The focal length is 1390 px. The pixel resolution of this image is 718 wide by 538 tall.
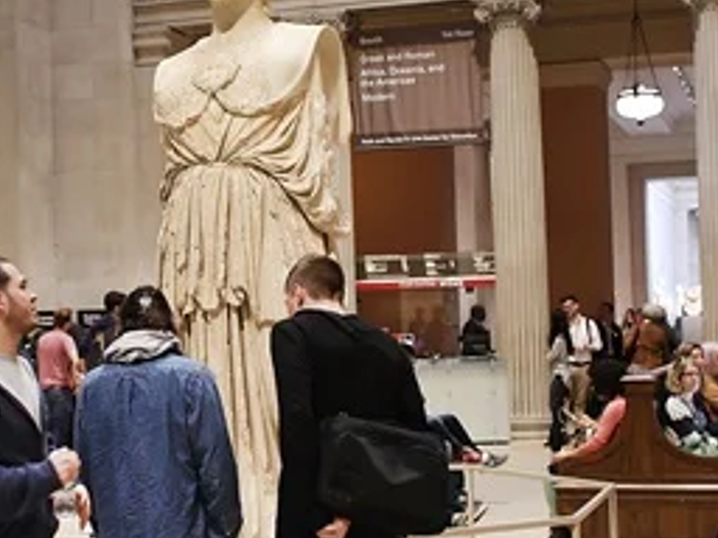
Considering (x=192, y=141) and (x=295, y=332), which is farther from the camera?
(x=192, y=141)

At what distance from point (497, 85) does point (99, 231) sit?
18.6ft

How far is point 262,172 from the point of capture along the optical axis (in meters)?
5.58

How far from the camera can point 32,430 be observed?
3.67m

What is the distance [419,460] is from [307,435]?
1.00 ft

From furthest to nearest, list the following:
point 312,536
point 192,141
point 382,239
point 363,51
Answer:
point 382,239, point 363,51, point 192,141, point 312,536

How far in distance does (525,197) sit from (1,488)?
15.7 m

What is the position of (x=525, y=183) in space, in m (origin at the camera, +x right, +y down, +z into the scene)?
(2.19, -1.12, 18.76)

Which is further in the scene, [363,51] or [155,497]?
[363,51]

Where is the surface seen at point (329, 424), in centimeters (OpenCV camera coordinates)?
(-8, 41, 364)

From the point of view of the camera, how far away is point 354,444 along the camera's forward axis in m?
3.57

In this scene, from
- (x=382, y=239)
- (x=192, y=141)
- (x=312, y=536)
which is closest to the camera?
(x=312, y=536)

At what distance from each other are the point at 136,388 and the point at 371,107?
15071 mm

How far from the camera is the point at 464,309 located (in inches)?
820

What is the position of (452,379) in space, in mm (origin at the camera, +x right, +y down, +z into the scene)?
(1140, 1368, 17198)

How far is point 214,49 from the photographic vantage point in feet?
18.8

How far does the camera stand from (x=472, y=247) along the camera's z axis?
26.4 m

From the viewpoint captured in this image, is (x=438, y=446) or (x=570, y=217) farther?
(x=570, y=217)

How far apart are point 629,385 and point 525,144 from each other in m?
10.1

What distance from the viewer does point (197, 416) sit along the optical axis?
3.77 metres

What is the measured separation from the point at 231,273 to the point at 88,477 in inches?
69.5

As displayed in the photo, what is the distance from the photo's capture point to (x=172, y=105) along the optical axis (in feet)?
18.8

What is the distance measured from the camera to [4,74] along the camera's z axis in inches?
717
